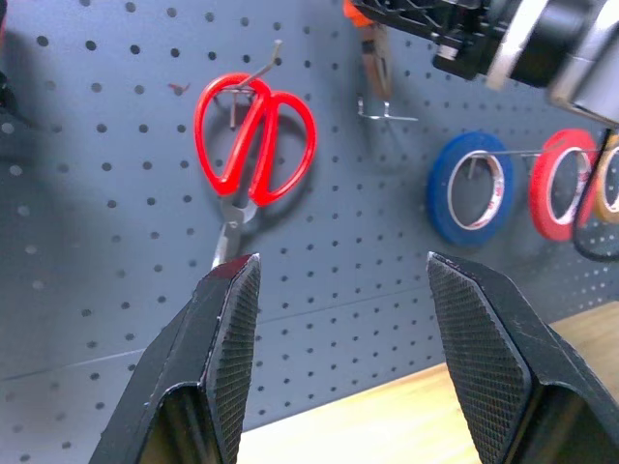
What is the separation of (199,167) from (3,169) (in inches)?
4.57

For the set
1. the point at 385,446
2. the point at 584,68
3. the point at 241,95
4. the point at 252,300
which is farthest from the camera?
the point at 385,446

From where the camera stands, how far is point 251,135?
0.261m

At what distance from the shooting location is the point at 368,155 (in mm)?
333

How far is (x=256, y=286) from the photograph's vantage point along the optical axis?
0.338 ft

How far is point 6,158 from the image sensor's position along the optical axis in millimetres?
225

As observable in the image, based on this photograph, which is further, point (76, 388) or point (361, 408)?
point (361, 408)

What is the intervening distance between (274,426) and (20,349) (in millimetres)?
205

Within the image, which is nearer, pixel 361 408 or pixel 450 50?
pixel 450 50

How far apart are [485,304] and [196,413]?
0.057 metres

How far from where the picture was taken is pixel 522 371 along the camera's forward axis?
61 millimetres

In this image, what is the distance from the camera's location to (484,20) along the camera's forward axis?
0.198 metres

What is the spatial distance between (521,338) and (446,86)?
34.1cm

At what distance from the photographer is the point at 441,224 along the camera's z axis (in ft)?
1.211

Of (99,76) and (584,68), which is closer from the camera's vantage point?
(584,68)

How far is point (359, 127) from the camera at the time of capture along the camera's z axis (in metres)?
0.323

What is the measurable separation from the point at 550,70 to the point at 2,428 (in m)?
0.408

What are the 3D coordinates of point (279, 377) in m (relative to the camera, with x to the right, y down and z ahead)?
(-0.028, 0.131, 0.345)

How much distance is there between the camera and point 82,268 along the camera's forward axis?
0.257 metres

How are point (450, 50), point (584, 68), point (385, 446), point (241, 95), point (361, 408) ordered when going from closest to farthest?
1. point (584, 68)
2. point (450, 50)
3. point (241, 95)
4. point (385, 446)
5. point (361, 408)

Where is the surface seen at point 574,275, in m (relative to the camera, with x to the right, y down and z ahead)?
(0.360, 0.057, 0.510)

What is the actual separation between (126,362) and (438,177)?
30.6cm

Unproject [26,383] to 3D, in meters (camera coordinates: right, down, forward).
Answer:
(-0.195, 0.104, 0.259)
